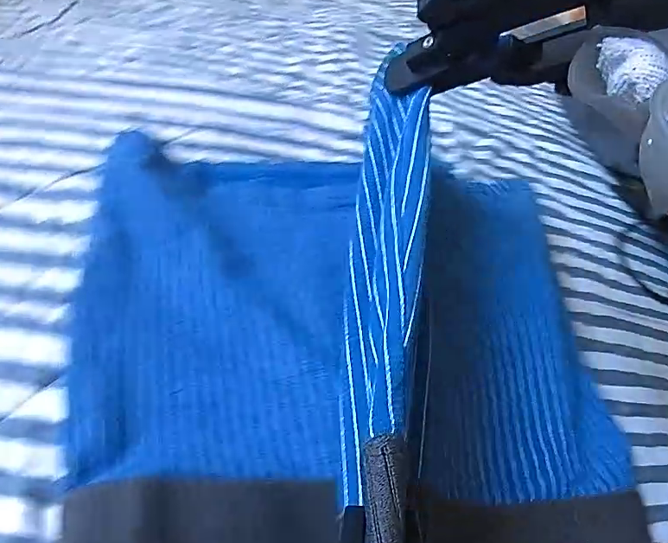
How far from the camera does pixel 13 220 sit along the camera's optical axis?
0.22m

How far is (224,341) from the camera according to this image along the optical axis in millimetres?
205

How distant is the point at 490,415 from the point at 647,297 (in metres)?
0.21

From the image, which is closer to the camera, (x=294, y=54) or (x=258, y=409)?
(x=258, y=409)

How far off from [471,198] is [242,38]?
25.7cm

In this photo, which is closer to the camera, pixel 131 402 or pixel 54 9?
pixel 131 402

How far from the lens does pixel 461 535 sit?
0.17 metres

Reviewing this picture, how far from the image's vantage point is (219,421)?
18.0cm

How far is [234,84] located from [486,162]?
0.20 metres

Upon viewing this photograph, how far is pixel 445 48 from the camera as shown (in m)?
0.17

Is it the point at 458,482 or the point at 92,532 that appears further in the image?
the point at 458,482

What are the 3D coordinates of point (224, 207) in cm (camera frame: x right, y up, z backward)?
(-5.5, 3.4, -26.3)

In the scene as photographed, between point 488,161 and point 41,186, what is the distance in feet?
1.04

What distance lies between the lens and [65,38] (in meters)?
0.37

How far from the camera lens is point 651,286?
1.169ft

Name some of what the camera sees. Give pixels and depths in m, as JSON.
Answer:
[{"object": "dark grey waistband", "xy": [203, 520], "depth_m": 0.148}]

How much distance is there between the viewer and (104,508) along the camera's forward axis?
0.14 meters

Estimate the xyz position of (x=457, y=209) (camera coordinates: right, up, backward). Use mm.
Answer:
(75, 40, -319)
